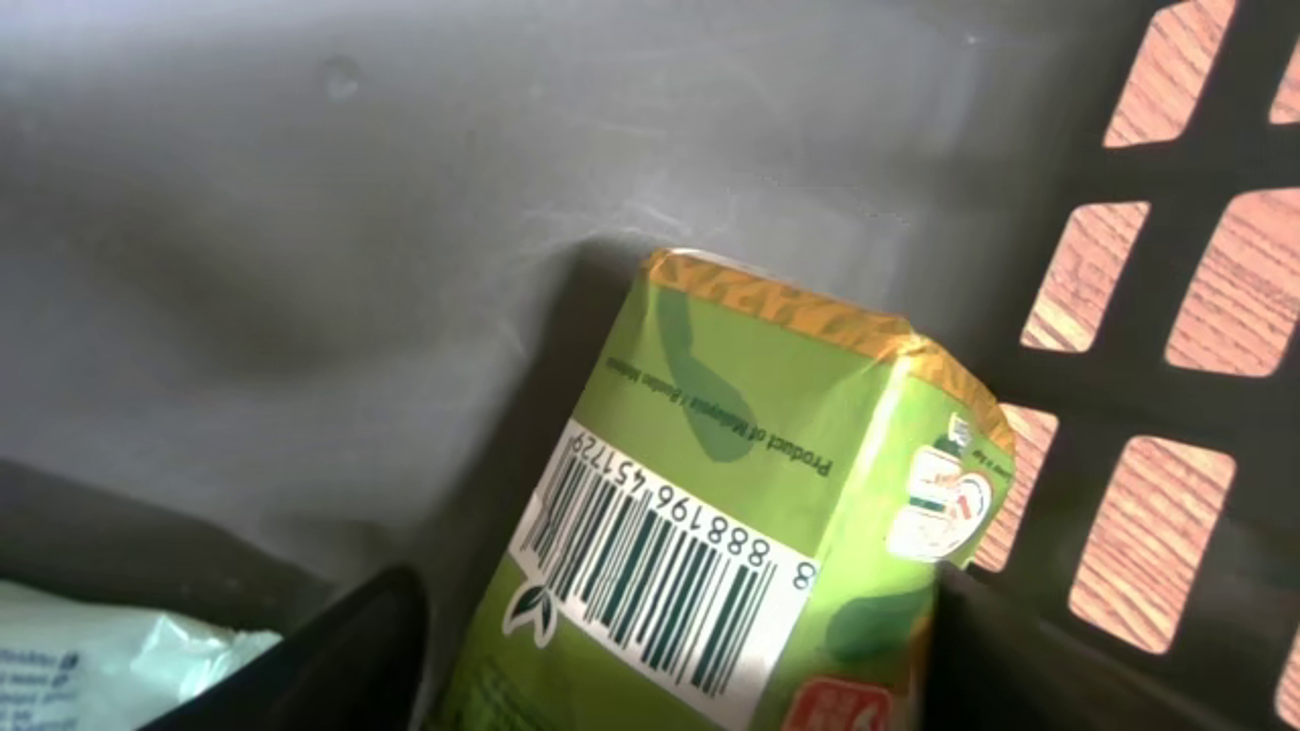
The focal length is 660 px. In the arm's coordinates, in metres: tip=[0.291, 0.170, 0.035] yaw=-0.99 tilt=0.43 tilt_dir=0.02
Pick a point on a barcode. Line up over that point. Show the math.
Barcode: at (665, 577)
Where the gripper would land: (645, 599)
Error right in the picture ≈ -0.004 m
Error up in the picture ≈ 0.014 m
Picture right, in the arm's axes = (cos(yaw), sin(yaw)) = (cos(-0.99), sin(-0.99)) = (0.549, -0.836)
Picture up, in the arm's axes = (-sin(yaw), cos(yaw)) = (0.836, 0.549)
Move = error right × picture right + error up × picture up = -0.004 × (0.549, -0.836) + 0.014 × (0.836, 0.549) = (0.010, 0.011) m
Target = tip + move = (0.291, 0.170) + (0.010, 0.011) = (0.301, 0.181) m
Distance to move = √(0.010² + 0.011²) = 0.015 m
Lined up to begin with (within 0.02 m)? 0.015 < 0.02, so yes
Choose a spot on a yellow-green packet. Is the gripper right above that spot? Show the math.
Yellow-green packet: at (783, 459)
Where the gripper would land: (645, 599)
Error right in the picture ≈ 0.008 m
Error up in the picture ≈ 0.027 m
Picture right, in the arm's axes = (cos(yaw), sin(yaw)) = (cos(-0.99), sin(-0.99)) = (0.549, -0.836)
Picture up, in the arm's axes = (-sin(yaw), cos(yaw)) = (0.836, 0.549)
Move = error right × picture right + error up × picture up = 0.008 × (0.549, -0.836) + 0.027 × (0.836, 0.549) = (0.027, 0.008) m
Target = tip + move = (0.291, 0.170) + (0.027, 0.008) = (0.318, 0.178) m
Distance to move = √(0.027² + 0.008²) = 0.028 m
Lined up (within 0.02 m)? 0.028 ≥ 0.02, so no
